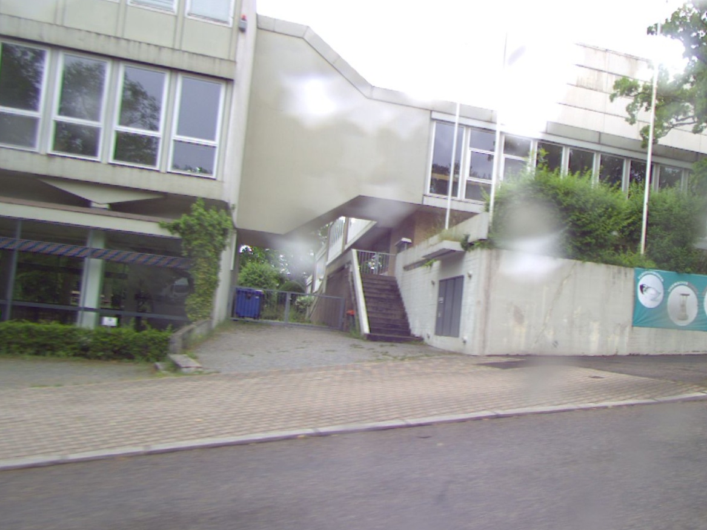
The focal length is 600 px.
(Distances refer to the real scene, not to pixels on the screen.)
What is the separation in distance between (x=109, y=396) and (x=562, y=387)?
6203mm

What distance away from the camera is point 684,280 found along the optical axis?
1482 cm

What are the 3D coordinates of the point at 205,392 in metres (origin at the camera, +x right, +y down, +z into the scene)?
(-1.94, 1.62, 8.12)

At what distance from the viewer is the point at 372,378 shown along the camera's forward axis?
9.13m

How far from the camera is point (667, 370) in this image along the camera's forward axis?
34.3 feet

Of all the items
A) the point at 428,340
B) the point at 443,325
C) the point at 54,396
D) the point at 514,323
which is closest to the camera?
the point at 54,396

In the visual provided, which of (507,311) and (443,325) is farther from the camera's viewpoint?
(443,325)

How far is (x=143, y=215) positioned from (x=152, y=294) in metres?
5.73

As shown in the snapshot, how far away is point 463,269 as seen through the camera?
14606 millimetres

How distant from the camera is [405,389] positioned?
8.30 meters

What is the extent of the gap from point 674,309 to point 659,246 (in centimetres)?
162

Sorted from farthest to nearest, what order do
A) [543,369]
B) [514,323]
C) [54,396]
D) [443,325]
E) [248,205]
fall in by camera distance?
[248,205]
[443,325]
[514,323]
[543,369]
[54,396]

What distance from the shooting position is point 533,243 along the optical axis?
46.0 feet

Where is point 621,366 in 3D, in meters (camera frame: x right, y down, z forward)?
(5.06, 1.84, 10.72)

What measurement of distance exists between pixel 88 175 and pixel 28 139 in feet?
6.95

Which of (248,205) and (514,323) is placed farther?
(248,205)

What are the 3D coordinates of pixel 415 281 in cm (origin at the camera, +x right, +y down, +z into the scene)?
(205, 51, 1929)

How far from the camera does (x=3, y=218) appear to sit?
18.2 meters

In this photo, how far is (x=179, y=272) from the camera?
67.6 feet

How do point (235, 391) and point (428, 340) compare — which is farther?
point (428, 340)

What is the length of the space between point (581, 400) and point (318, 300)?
26683mm

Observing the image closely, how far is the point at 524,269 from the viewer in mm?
13974

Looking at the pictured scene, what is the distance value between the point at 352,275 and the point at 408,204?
5077mm
